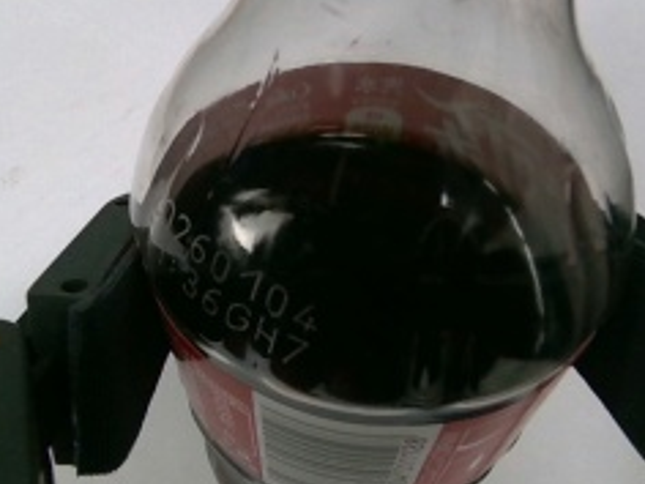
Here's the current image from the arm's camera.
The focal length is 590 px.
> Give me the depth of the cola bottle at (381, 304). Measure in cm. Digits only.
6.8
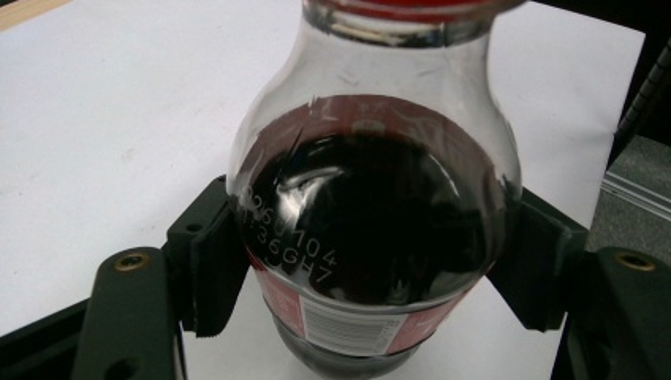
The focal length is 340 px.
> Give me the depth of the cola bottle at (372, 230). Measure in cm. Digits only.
6.7
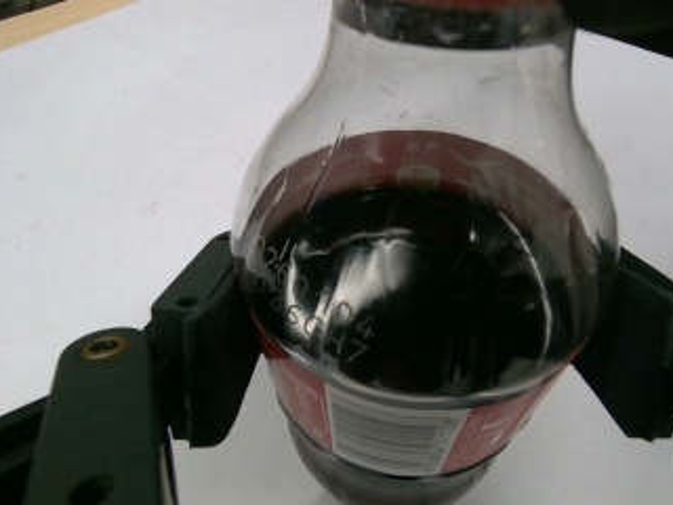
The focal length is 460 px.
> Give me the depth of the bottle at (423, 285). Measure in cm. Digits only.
6.7
